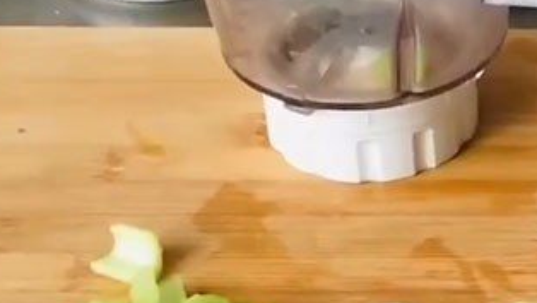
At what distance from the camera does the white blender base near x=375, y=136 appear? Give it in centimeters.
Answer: 105.1
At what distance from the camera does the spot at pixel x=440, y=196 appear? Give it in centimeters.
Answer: 105.6
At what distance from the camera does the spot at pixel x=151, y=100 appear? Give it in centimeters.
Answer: 109.7
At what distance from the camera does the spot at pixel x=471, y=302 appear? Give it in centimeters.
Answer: 101.3
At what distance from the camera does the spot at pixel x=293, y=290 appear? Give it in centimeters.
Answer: 101.9
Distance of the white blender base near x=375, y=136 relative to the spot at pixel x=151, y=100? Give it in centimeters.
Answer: 9.9
